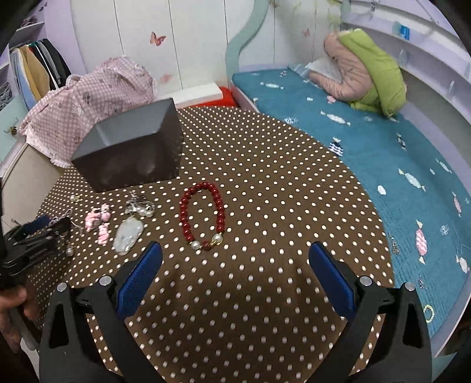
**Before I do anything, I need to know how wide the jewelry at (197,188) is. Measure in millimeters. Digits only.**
45

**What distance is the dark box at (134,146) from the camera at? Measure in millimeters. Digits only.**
168

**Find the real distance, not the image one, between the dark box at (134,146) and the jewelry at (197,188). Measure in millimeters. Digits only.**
83

